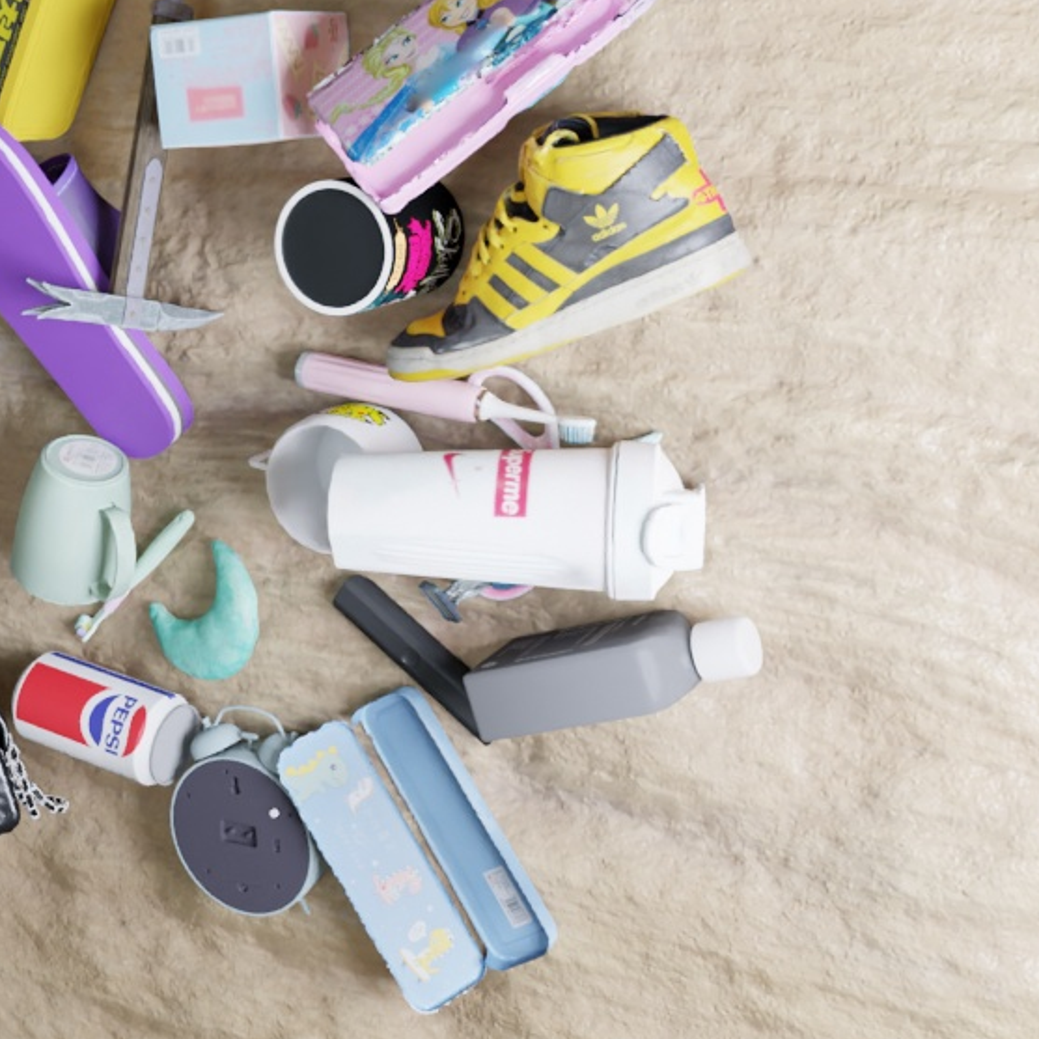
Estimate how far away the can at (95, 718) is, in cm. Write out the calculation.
Opposite edges: (15, 685), (186, 752)
Physical size ~ 13.8 cm
Apparent size = sqrt((186 - 15)**2 + (752 - 685)**2) = 184 px
Focal length ~ 1710 px
Depth = focal length * physical size / apparent size = 1710 * 13.8 / 184 = 128.2 cm
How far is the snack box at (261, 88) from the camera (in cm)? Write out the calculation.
Opposite edges: (152, 79), (349, 57)
Physical size ~ 12.6 cm
Apparent size = sqrt((349 - 152)**2 + (79 - 57)**2) = 198 px
Depth = focal length * physical size / apparent size = 1710 * 12.6 / 198 = 108.8 cm
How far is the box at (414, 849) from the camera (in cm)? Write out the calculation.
Opposite edges: (331, 721), (480, 981)
Physical size ~ 20.8 cm
Apparent size = sqrt((480 - 331)**2 + (981 - 721)**2) = 300 px
Depth = focal length * physical size / apparent size = 1710 * 20.8 / 300 = 118.6 cm
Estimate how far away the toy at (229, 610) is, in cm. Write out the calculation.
Opposite edges: (166, 660), (250, 576)
Physical size ~ 8.6 cm
Apparent size = sqrt((250 - 166)**2 + (660 - 576)**2) = 119 px
Depth = focal length * physical size / apparent size = 1710 * 8.6 / 119 = 123.6 cm
